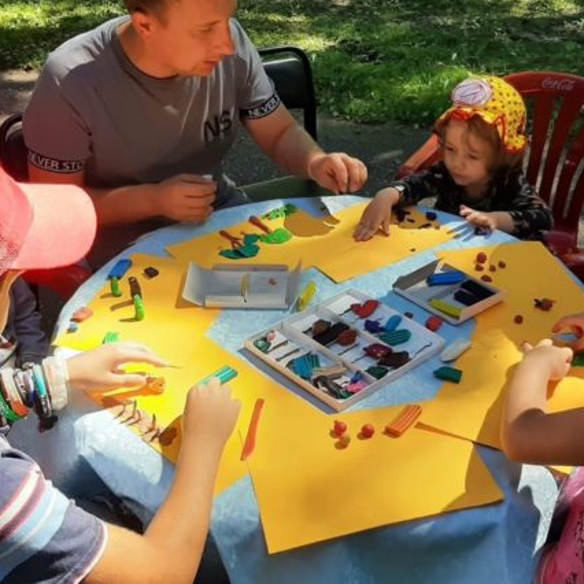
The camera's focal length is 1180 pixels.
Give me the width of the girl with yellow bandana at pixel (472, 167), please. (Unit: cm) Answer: Approximately 27.6 cm.
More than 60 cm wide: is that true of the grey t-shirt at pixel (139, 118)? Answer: No
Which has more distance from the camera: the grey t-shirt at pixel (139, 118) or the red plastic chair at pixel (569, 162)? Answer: The red plastic chair lies farther out.
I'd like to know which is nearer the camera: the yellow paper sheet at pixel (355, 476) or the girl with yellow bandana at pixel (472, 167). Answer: That's the yellow paper sheet.
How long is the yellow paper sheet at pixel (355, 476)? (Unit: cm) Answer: close to 28.2 cm
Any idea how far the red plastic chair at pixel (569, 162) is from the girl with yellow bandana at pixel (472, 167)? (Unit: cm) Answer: Best guess: 34.9 cm.
